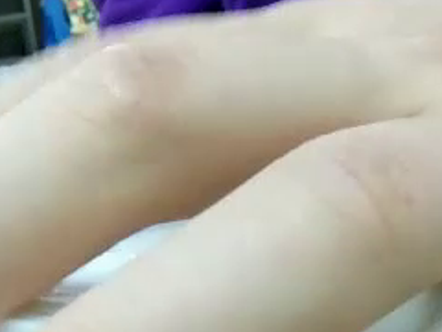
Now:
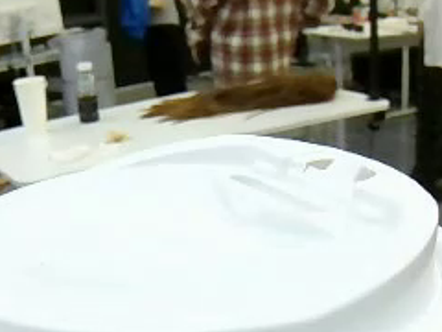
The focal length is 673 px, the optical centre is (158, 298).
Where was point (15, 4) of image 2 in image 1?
out of view
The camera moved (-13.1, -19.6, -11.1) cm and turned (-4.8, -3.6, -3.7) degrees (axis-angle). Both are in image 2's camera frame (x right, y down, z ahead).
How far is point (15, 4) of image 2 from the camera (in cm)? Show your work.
Same point in image 1: out of view, so can't triangulate
Depth ~ 466.0 cm
